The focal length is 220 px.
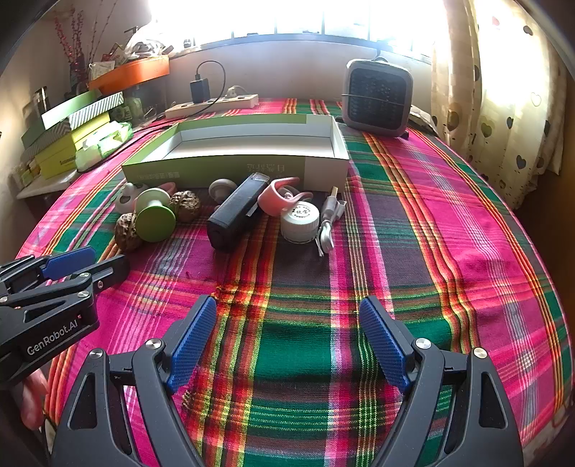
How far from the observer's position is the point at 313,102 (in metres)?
0.507

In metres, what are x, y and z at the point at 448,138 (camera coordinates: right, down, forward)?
(0.379, -0.237, 0.370)

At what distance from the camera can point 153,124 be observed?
470 millimetres

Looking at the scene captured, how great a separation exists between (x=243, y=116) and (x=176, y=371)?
315mm

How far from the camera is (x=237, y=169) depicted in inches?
7.53

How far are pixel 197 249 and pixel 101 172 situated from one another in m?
0.316

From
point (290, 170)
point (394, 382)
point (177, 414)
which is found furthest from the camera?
point (290, 170)

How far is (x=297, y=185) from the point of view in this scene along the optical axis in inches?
7.67

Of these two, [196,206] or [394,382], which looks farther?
[196,206]

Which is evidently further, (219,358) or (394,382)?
(219,358)

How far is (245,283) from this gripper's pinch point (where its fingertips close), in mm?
28

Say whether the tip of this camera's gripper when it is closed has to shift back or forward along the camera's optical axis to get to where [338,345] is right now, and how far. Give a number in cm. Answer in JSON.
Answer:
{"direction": "back", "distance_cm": 2.4}

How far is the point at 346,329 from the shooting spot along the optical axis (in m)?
0.111

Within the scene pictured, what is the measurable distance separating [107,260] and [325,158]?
0.185m

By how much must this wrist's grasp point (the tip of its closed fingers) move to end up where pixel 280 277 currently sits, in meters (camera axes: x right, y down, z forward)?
(-0.004, -0.014, 0.007)

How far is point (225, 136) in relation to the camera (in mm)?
303

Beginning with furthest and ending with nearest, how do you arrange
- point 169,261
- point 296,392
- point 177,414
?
point 169,261 > point 296,392 > point 177,414

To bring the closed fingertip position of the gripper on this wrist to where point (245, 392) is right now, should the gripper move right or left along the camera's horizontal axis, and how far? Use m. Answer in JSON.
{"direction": "left", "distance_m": 0.020}

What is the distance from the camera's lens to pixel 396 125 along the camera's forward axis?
0.966 feet

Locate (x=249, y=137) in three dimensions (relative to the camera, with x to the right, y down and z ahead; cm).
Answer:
(-5.2, -15.2, 29.9)

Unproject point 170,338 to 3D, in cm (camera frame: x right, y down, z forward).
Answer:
(-4.5, 3.8, 7.2)

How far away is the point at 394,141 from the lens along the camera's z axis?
1.019 ft

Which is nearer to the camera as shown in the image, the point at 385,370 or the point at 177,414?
the point at 177,414

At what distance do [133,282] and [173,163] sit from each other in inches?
4.69

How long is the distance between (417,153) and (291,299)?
310mm

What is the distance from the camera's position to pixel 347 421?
0.248 ft

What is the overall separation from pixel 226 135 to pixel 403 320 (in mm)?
322
